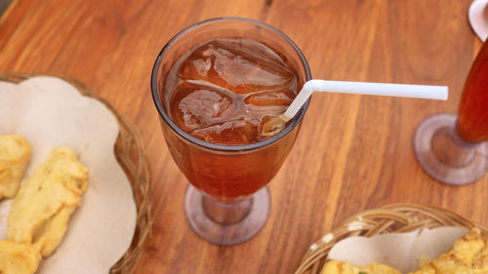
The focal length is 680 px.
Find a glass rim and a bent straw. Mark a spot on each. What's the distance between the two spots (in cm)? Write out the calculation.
Glass rim: pixel (220, 145), depth ≈ 35.7 cm
Bent straw: pixel (355, 90), depth ≈ 35.2 cm
Difference in the image plane ≈ 7.6 cm
Depth difference = 35.7 - 35.2 = 0.5 cm
Total distance = sqrt(difference in the image plane^2 + depth difference^2) = sqrt(7.6^2 + 0.5^2) = 7.6 cm
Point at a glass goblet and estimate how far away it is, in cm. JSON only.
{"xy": [218, 164], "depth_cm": 37.5}
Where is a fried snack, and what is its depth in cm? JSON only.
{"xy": [48, 201], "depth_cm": 44.0}
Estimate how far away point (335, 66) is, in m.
0.533
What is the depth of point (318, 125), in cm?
51.1
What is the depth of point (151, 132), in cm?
50.5
